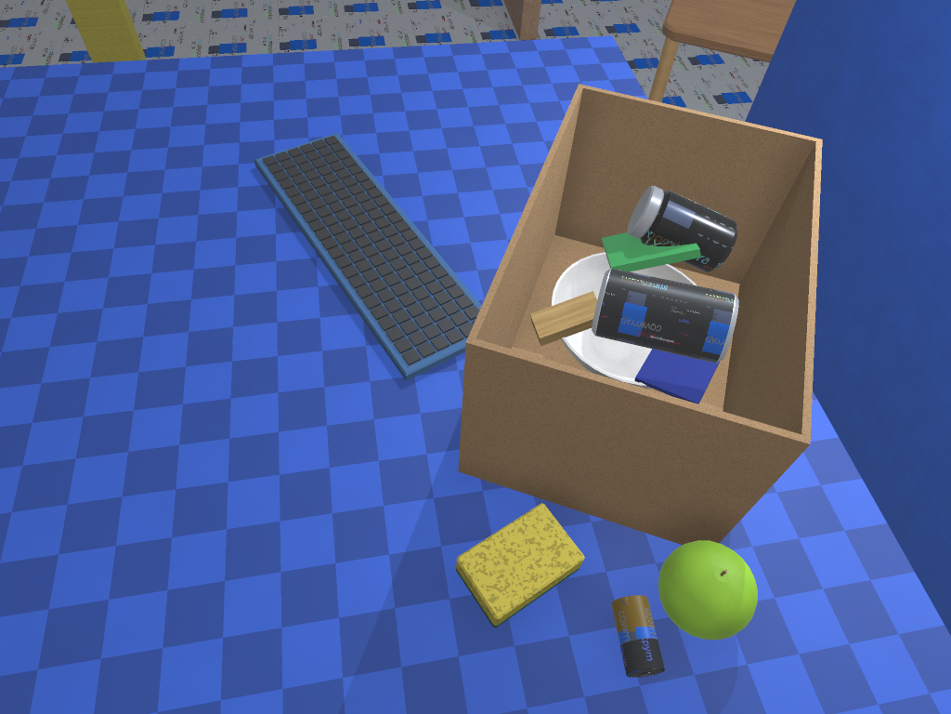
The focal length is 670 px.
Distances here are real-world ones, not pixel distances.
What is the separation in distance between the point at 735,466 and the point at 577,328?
22.0cm

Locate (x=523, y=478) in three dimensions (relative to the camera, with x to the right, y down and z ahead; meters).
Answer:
(0.047, 0.119, 0.662)

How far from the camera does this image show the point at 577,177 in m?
0.825

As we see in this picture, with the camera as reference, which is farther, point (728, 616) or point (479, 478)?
point (479, 478)

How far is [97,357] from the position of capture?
0.760 meters

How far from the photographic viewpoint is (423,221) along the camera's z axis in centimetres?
91.5

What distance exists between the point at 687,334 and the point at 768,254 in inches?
9.10

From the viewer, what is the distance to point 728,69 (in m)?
2.396

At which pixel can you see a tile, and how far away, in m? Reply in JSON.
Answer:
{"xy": [644, 255], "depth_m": 0.728}

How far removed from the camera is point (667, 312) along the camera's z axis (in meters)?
0.602

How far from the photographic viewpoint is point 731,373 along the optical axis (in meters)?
0.767

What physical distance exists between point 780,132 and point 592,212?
0.235m

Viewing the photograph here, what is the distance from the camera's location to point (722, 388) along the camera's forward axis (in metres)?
0.772

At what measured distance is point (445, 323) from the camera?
79.1cm

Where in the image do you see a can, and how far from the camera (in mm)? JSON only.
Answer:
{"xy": [665, 315], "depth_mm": 603}

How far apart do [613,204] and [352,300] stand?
34.3cm

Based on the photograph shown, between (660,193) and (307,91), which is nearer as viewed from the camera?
(660,193)

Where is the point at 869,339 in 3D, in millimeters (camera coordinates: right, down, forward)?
(683, -30, 1168)

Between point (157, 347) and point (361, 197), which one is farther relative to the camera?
point (361, 197)
